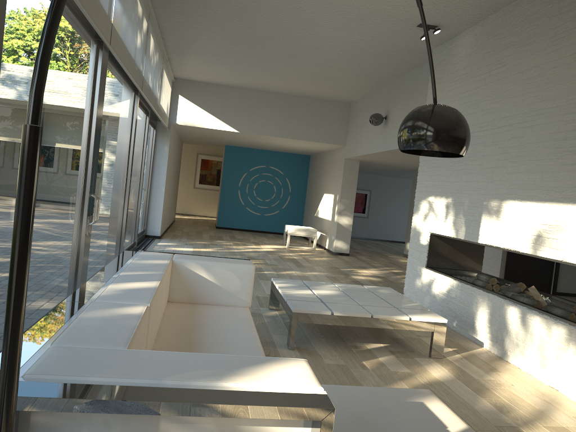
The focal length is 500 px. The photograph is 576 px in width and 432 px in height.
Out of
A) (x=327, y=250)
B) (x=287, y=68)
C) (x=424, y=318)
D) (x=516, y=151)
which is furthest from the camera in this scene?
(x=327, y=250)

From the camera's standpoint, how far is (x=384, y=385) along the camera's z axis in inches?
125

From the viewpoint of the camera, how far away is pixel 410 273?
235 inches

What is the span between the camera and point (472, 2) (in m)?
4.54

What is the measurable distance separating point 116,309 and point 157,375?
0.64 metres

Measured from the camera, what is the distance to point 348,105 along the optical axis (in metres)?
9.95

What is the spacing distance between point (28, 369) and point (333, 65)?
6619 millimetres

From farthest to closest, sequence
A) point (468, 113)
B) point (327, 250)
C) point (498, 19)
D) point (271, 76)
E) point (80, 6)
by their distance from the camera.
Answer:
1. point (327, 250)
2. point (271, 76)
3. point (468, 113)
4. point (498, 19)
5. point (80, 6)

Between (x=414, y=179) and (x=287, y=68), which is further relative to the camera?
(x=414, y=179)

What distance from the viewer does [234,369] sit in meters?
1.37

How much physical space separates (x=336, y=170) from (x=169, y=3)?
19.0 ft

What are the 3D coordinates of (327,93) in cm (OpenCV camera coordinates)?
(73, -215, 926)

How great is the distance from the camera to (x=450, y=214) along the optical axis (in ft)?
17.0

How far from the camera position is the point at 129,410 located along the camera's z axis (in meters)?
1.13

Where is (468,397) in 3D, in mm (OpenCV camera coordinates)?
(1132, 1176, 3122)

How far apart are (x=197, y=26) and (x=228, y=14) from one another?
2.29ft

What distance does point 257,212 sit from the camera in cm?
1323

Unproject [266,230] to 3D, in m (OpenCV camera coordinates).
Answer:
(-0.58, 0.57, 13.29)

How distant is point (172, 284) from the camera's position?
3177mm

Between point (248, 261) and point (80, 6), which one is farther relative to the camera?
point (248, 261)

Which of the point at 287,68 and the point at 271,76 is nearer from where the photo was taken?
the point at 287,68

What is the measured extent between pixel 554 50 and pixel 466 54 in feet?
4.67

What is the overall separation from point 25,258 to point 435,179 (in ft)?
17.3
